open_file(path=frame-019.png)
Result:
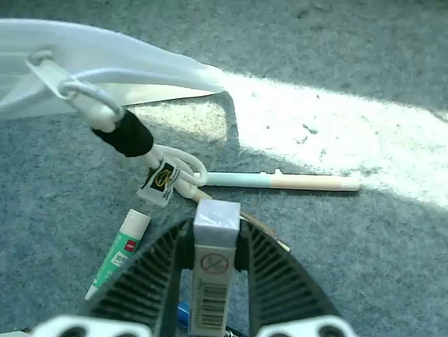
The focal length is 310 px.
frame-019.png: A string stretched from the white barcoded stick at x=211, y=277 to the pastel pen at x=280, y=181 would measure 149 millimetres.
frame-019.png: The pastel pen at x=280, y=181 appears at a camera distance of 262 millimetres.
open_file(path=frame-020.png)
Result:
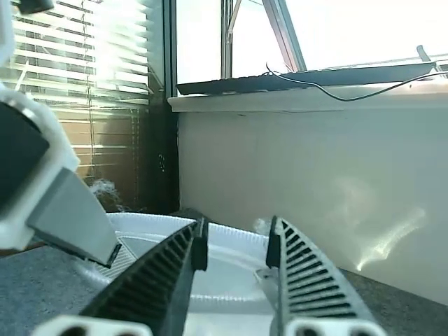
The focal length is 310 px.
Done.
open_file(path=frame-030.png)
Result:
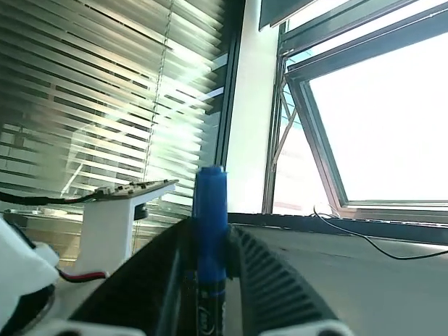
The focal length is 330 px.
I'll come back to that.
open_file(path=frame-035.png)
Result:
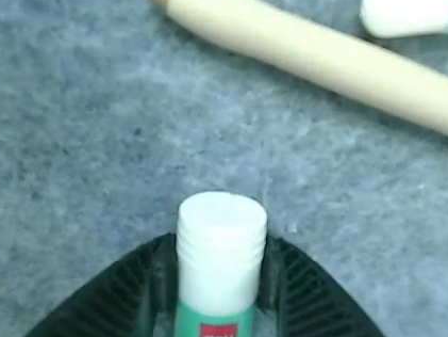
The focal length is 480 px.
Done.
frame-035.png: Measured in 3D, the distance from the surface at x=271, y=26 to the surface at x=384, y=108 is 29 millimetres.
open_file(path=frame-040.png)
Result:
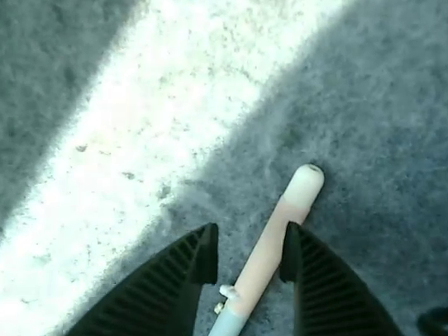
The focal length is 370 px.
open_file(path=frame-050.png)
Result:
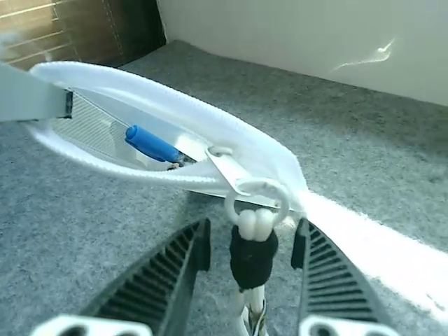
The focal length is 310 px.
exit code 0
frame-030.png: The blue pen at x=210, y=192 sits 121 millimetres from the camera.
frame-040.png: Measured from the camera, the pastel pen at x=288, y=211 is 140 millimetres away.
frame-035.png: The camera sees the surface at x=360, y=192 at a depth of 113 millimetres.
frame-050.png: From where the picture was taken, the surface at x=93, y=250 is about 297 millimetres away.
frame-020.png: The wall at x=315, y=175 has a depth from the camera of 499 millimetres.
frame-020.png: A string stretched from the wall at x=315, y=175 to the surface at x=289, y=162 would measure 52 millimetres.
